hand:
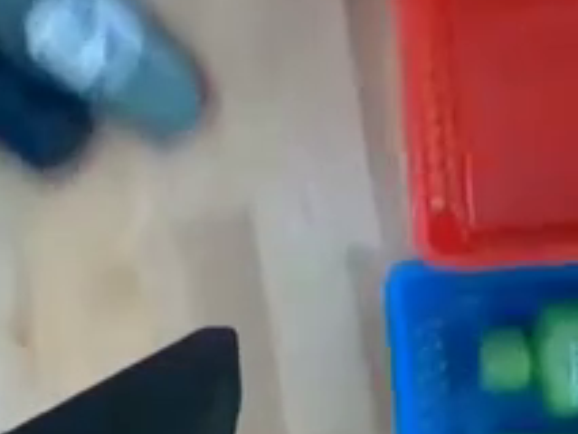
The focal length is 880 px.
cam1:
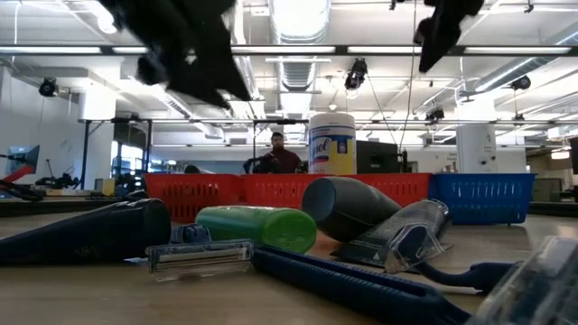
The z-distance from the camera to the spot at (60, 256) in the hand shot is 13 inches.
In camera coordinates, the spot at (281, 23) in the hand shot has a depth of 13 inches.
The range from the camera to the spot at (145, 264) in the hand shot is 13 inches.
